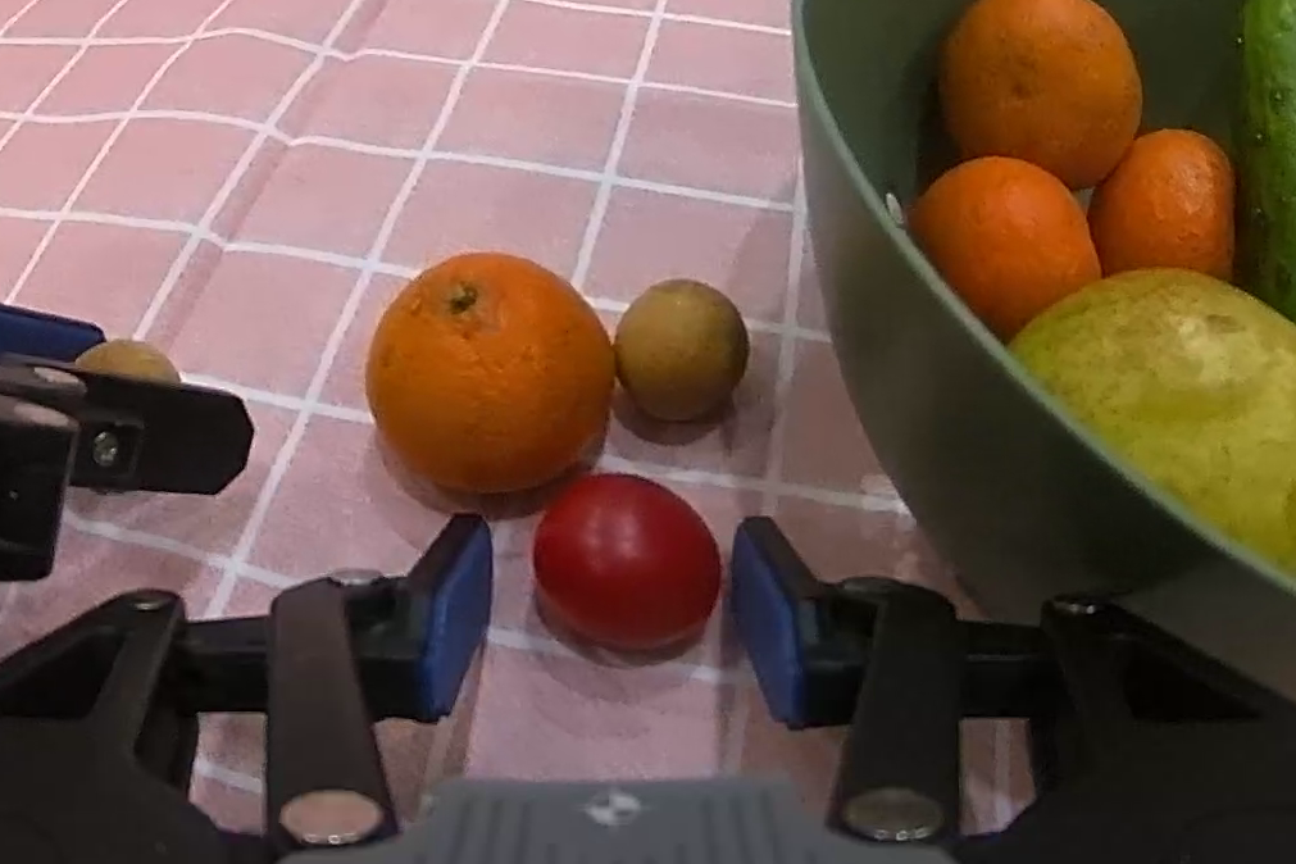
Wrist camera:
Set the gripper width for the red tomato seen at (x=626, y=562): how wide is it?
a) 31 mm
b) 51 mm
a) 31 mm
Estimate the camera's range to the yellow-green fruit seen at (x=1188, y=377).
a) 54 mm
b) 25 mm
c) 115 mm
c) 115 mm
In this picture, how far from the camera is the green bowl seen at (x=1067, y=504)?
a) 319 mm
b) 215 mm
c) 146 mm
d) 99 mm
d) 99 mm
